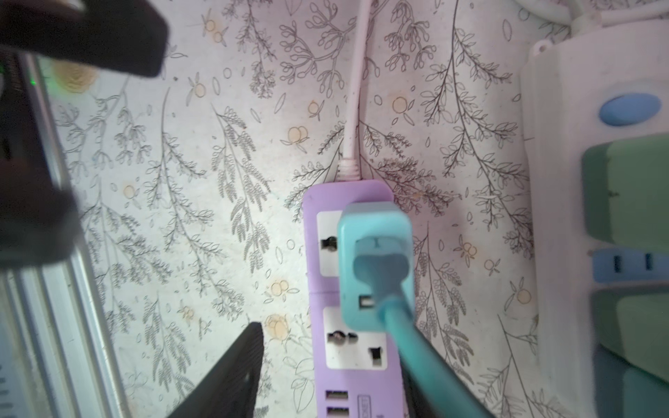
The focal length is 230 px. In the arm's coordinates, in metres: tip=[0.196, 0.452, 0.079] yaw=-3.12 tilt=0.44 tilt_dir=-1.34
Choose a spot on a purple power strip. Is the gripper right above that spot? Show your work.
Purple power strip: pixel (375, 389)
Spot straight below the gripper: (338, 302)
Error right in the image: about 0.021 m
Error up in the image: about -0.045 m
Image right, in the arm's axes = (cos(yaw), sin(yaw)) = (cos(-3.12), sin(-3.12)) = (-1.000, -0.022)
Image up, in the arm's axes = (-sin(yaw), cos(yaw)) = (0.022, -1.000)
Move = error right * image right + error up * image up = 0.021 * (-1.000, -0.022) + (-0.045) * (0.022, -1.000) = (-0.022, 0.045) m
Goal = tip + move = (0.196, 0.452) + (-0.022, 0.045) = (0.174, 0.497) m
Distance to move = sqrt((-0.022)^2 + 0.045^2) = 0.050 m
Lined up (within 0.02 m)? 0.050 >= 0.02, so no
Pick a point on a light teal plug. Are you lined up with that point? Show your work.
Light teal plug: pixel (375, 219)
Spot straight below the gripper: (338, 302)
Error right in the image: about 0.016 m
Error up in the image: about 0.047 m
Image right, in the arm's axes = (cos(yaw), sin(yaw)) = (cos(-3.12), sin(-3.12)) = (-1.000, -0.022)
Image up, in the arm's axes = (-sin(yaw), cos(yaw)) = (0.022, -1.000)
Move = error right * image right + error up * image up = 0.016 * (-1.000, -0.022) + 0.047 * (0.022, -1.000) = (-0.015, -0.047) m
Goal = tip + move = (0.196, 0.452) + (-0.015, -0.047) = (0.181, 0.405) m
Distance to move = sqrt((-0.015)^2 + (-0.047)^2) = 0.049 m
Lined up (within 0.02 m)? 0.049 >= 0.02, so no
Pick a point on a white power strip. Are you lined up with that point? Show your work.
White power strip: pixel (591, 73)
Spot straight below the gripper: (338, 302)
Error right in the image: about 0.116 m
Error up in the image: about 0.108 m
Image right, in the arm's axes = (cos(yaw), sin(yaw)) = (cos(-3.12), sin(-3.12)) = (-1.000, -0.022)
Image up, in the arm's axes = (-sin(yaw), cos(yaw)) = (0.022, -1.000)
Move = error right * image right + error up * image up = 0.116 * (-1.000, -0.022) + 0.108 * (0.022, -1.000) = (-0.114, -0.111) m
Goal = tip + move = (0.196, 0.452) + (-0.114, -0.111) = (0.082, 0.341) m
Distance to move = sqrt((-0.114)^2 + (-0.111)^2) = 0.159 m
Lined up (within 0.02 m)? 0.159 >= 0.02, so no
